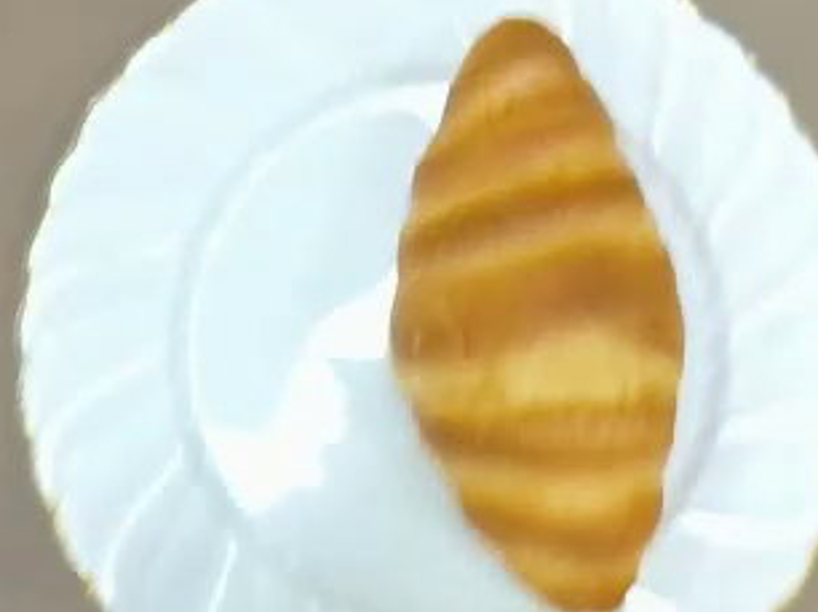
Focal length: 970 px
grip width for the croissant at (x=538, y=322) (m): 0.07
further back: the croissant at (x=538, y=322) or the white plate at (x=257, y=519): white plate
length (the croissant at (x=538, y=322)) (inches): 5
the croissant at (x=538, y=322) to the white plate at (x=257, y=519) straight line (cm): 9
